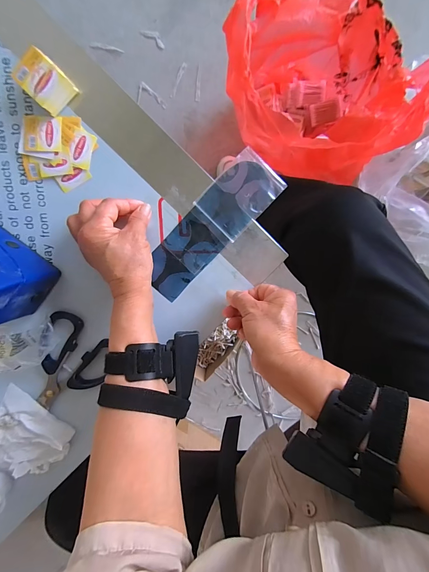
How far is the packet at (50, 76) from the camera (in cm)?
30.2
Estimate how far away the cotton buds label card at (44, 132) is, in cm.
32.0
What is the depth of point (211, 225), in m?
0.336
